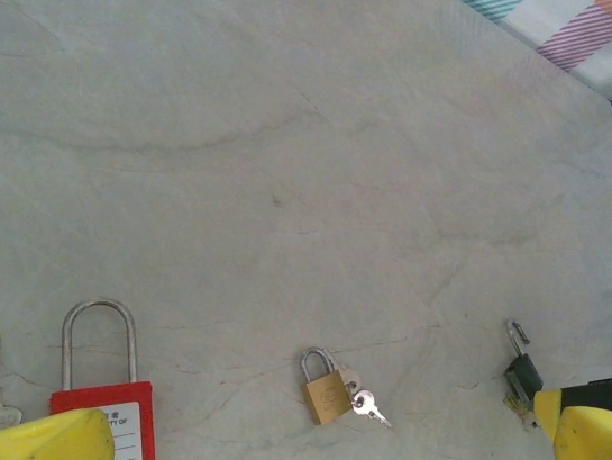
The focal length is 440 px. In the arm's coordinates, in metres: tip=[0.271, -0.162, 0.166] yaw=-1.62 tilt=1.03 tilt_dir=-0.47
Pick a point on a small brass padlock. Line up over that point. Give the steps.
Small brass padlock: at (327, 396)
Spot straight below the gripper: (163, 455)
Error right in the picture ≈ 0.090 m
Error up in the picture ≈ 0.032 m
Picture right, in the arm's axes = (cos(yaw), sin(yaw)) = (cos(-1.62), sin(-1.62)) = (-0.049, -0.999)
Picture up, in the arm's axes = (-sin(yaw), cos(yaw)) = (0.999, -0.049)
Move = error right × picture right + error up × picture up = 0.090 × (-0.049, -0.999) + 0.032 × (0.999, -0.049) = (0.028, -0.091) m
Goal = tip + move = (0.271, -0.162) + (0.028, -0.091) = (0.299, -0.253) m
Length of the move = √(0.028² + (-0.091)²) = 0.095 m
Lined up before the move (within 0.02 m)? 0.095 ≥ 0.02, so no
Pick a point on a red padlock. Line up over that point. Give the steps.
Red padlock: at (127, 405)
Spot straight below the gripper: (163, 455)
Error right in the picture ≈ -0.019 m
Error up in the picture ≈ 0.019 m
Picture right, in the arm's axes = (cos(yaw), sin(yaw)) = (cos(-1.62), sin(-1.62)) = (-0.049, -0.999)
Picture up, in the arm's axes = (-sin(yaw), cos(yaw)) = (0.999, -0.049)
Move = error right × picture right + error up × picture up = -0.019 × (-0.049, -0.999) + 0.019 × (0.999, -0.049) = (0.020, 0.018) m
Goal = tip + move = (0.271, -0.162) + (0.020, 0.018) = (0.291, -0.144) m
Length of the move = √(0.020² + 0.018²) = 0.027 m
Lined up before the move (within 0.02 m)? 0.027 ≥ 0.02, so no
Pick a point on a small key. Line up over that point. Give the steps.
Small key: at (364, 402)
Spot straight below the gripper: (163, 455)
Error right in the picture ≈ 0.121 m
Error up in the picture ≈ 0.033 m
Picture right, in the arm's axes = (cos(yaw), sin(yaw)) = (cos(-1.62), sin(-1.62)) = (-0.049, -0.999)
Picture up, in the arm's axes = (-sin(yaw), cos(yaw)) = (0.999, -0.049)
Move = error right × picture right + error up × picture up = 0.121 × (-0.049, -0.999) + 0.033 × (0.999, -0.049) = (0.027, -0.122) m
Goal = tip + move = (0.271, -0.162) + (0.027, -0.122) = (0.298, -0.284) m
Length of the move = √(0.027² + (-0.122)²) = 0.125 m
Lined up before the move (within 0.02 m)? 0.125 ≥ 0.02, so no
